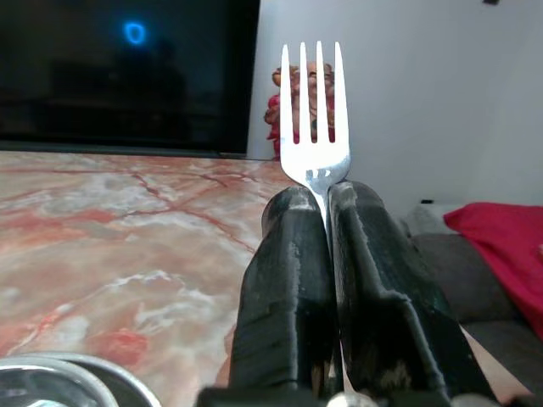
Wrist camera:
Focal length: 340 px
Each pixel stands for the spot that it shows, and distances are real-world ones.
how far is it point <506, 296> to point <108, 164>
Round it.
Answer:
1.01 m.
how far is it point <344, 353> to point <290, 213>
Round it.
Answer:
0.03 m.
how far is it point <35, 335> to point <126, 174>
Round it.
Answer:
0.43 m.
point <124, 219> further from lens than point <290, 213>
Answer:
Yes.
